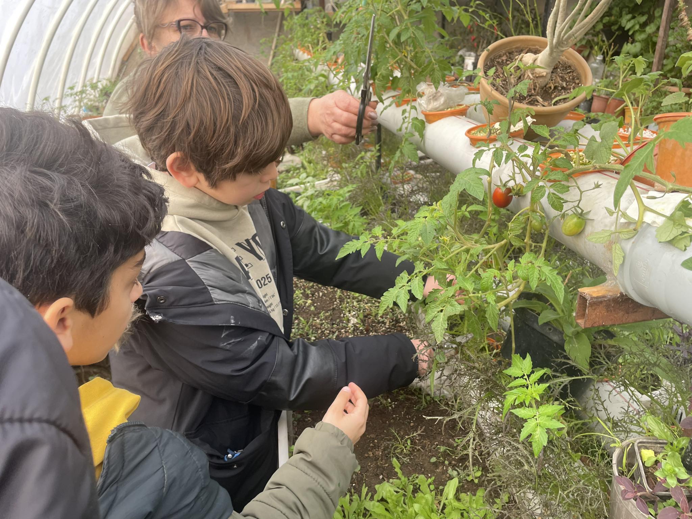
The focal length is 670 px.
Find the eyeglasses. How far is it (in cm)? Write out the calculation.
Location: (198, 28)
Edge pixels: (161, 24), (225, 30)
Size in the image = sqrt((225 - 161)**2 + (30 - 24)**2) = 64 px
Physical size ~ 13.2 cm
Distance = focal length * physical size / size in the image = 670 * 13.2 / 64 = 138.2 cm
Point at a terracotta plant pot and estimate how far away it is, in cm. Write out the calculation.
Location: (540, 112)
Edge pixels: (478, 66), (585, 94)
Size in the image = sqrt((585 - 478)**2 + (94 - 66)**2) = 111 px
Physical size ~ 20.1 cm
Distance = focal length * physical size / size in the image = 670 * 20.1 / 111 = 121.3 cm
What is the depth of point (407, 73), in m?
1.34
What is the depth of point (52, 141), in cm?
70.2
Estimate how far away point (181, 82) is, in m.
0.96
